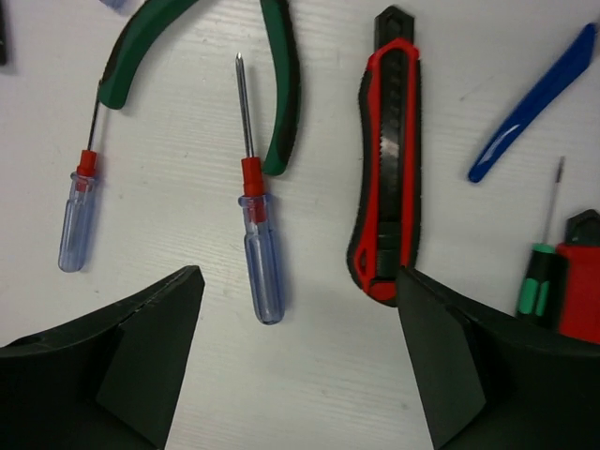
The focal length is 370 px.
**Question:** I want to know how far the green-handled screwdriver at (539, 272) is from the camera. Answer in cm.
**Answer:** 20.3

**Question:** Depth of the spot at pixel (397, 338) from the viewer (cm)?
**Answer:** 23.1

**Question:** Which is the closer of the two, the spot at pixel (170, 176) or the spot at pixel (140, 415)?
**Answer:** spot at pixel (140, 415)

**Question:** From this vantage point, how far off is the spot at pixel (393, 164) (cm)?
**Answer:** 19.5

